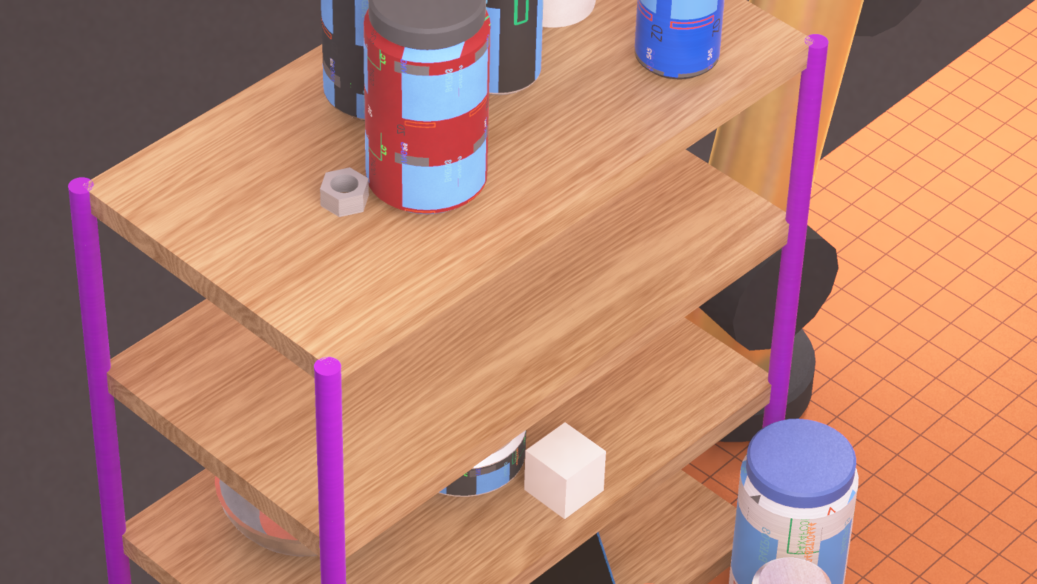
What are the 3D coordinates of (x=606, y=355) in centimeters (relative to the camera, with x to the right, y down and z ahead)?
(5.5, 4.0, 192.6)

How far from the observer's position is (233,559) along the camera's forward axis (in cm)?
199.0

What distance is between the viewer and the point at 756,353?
2.28 m

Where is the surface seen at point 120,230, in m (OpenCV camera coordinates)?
(-0.234, -0.036, 1.797)

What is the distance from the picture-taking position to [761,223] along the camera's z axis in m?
2.02

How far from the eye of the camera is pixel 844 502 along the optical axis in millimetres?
2086

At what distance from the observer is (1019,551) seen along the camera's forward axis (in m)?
2.24

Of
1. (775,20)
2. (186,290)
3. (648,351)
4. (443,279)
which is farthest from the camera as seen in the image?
(186,290)

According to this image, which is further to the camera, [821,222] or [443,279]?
[821,222]

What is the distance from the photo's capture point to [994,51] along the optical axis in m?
2.67

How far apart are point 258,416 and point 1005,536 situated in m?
0.64

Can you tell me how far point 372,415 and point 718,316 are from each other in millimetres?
425

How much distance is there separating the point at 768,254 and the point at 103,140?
5.530 ft

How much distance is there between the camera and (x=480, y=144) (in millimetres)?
1773

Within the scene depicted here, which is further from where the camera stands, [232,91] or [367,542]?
[232,91]

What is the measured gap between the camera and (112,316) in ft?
10.99

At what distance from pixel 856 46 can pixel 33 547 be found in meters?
1.23
